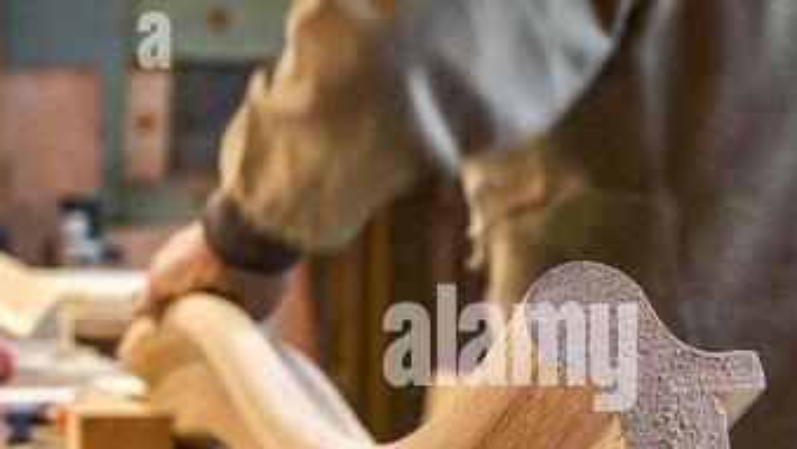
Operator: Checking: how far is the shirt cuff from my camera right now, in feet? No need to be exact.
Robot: 6 ft.
